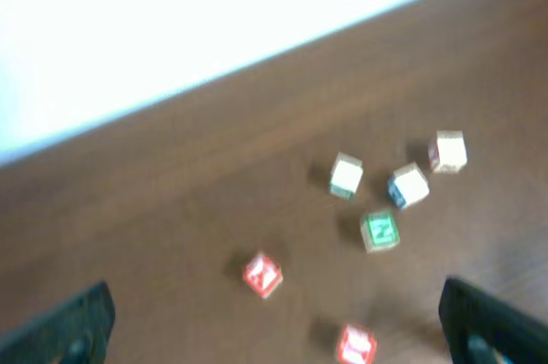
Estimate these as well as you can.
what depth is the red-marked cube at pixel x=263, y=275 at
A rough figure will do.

Approximately 34 centimetres

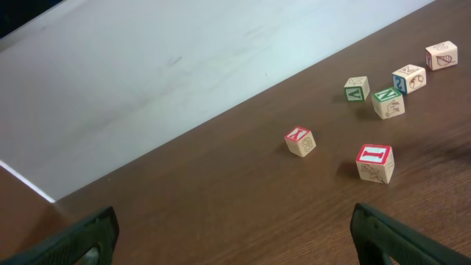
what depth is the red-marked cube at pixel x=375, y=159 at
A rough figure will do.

Approximately 26 centimetres

